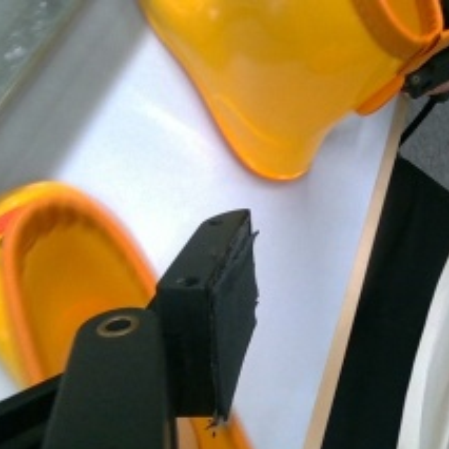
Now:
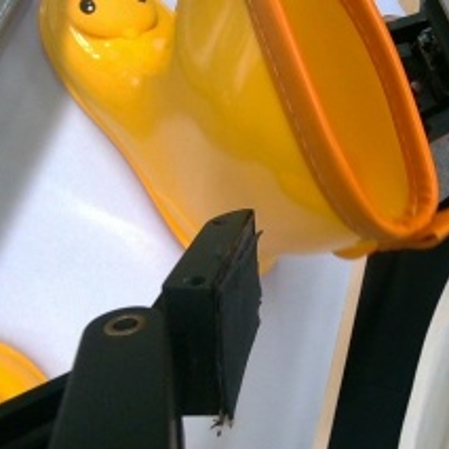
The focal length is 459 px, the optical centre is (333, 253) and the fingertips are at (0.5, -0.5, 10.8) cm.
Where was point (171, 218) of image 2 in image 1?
[224, 124]
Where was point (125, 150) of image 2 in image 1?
[191, 68]
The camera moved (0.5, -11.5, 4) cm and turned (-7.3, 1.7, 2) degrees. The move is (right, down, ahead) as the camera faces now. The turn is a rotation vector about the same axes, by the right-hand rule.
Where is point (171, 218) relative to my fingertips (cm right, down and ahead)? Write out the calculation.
In image 1: (224, 124)
Lens distortion: small
With the camera's turn undone = (224, 124) rotated by (7.3, -1.7, -2) degrees = (198, 61)
Parallax in y = 61 - 218 = -157 px
Pixels from centre = 61 - 253 = -192 px
Depth = (focal length * move down - pixels from centre * move ahead) / parallax = (459 * (-11.5) - (-192) * 4) / (-157) = (-5278.5 - (-768)) / (-157) = -4510.5 / (-157) = 28.7 cm
Right of the camera = (x - centre x) * depth / focal length = (171 - 333) * 28.7 / 459 = -10.1 cm
Down from the camera = (y - centre y) * depth / focal length = (218 - 253) * 28.7 / 459 = -2.2 cm
Offset = (right, down, depth) - fingertips = (-10.1, -2.2, 28.7) - (0.5, -0.5, 10.8) = (-10.6, -1.7, 17.9) cm
Between the fingers? no
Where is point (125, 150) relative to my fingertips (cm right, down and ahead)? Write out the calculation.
In image 1: (191, 68)
Lens distortion: small
With the camera's turn undone = (191, 68) rotated by (7.3, -1.7, -2) degrees = (159, -1)
Parallax in y = -1 - 150 = -151 px
Pixels from centre = -1 - 253 = -254 px
Depth = (focal length * move down - pixels from centre * move ahead) / parallax = (459 * (-11.5) - (-254) * 4) / (-151) = (-5278.5 - (-1016)) / (-151) = -4262.5 / (-151) = 28.2 cm
Right of the camera = (x - centre x) * depth / focal length = (125 - 333) * 28.2 / 459 = -12.8 cm
Down from the camera = (y - centre y) * depth / focal length = (150 - 253) * 28.2 / 459 = -6.3 cm
Offset = (right, down, depth) - fingertips = (-12.8, -6.3, 28.2) - (0.5, -0.5, 10.8) = (-13.3, -5.8, 17.4) cm
Between the fingers? no
